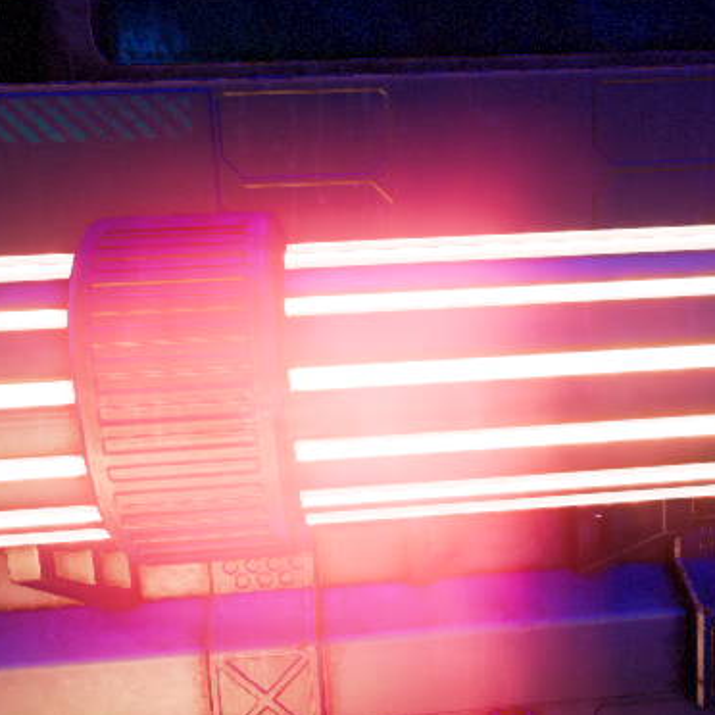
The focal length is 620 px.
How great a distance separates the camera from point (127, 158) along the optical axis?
217 centimetres

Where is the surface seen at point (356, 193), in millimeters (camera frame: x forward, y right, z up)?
(2204, 0, 557)

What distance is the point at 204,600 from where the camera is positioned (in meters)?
2.37

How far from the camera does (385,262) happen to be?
1449mm

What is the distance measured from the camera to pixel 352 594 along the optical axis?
2369 millimetres

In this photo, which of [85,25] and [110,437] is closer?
[110,437]

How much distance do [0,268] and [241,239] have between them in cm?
56

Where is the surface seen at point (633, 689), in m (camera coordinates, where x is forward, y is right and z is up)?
(2.29, 1.10, -1.32)

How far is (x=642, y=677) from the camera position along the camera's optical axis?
2.29 m

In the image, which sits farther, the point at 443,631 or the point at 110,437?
the point at 443,631

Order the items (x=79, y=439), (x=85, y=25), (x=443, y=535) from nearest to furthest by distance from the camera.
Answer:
(x=79, y=439) → (x=443, y=535) → (x=85, y=25)

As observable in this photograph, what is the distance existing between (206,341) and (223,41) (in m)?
2.10

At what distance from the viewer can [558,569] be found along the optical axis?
7.95ft

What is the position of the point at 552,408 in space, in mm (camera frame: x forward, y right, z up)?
(1402, 452, -123)

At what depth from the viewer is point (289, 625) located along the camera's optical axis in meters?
2.19

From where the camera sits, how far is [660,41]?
9.64 ft

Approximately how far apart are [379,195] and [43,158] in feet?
3.70

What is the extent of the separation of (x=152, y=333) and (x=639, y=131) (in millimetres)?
1862

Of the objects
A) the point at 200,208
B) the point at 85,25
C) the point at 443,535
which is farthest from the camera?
the point at 85,25

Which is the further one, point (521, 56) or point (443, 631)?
point (521, 56)

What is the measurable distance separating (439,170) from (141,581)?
6.28 ft

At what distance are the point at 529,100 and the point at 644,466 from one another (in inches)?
53.9

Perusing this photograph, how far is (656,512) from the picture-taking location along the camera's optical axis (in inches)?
68.0
